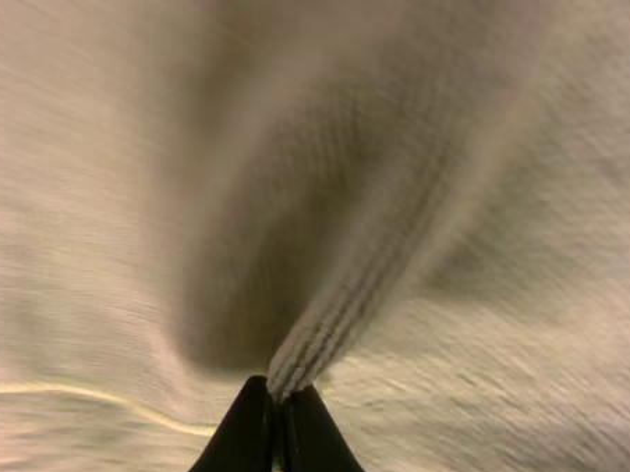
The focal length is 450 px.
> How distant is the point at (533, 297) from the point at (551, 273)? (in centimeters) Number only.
0.6
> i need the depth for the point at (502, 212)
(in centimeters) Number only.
9.6
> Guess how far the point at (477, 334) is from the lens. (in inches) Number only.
4.1
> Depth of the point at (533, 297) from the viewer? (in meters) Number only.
0.100
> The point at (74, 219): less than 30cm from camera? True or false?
true
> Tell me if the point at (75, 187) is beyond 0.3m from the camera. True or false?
false
